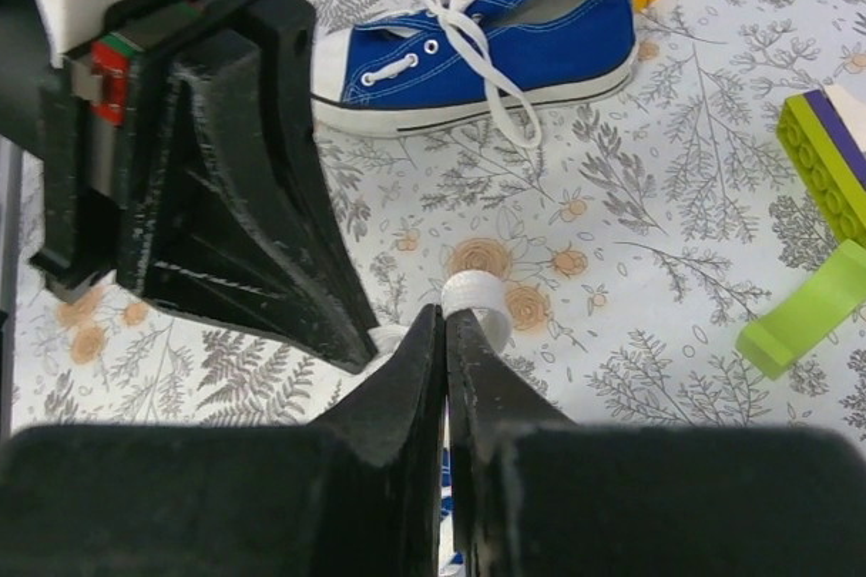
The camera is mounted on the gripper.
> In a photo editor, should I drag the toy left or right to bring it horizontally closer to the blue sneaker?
Left.
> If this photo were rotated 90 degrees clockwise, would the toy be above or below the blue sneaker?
Below.
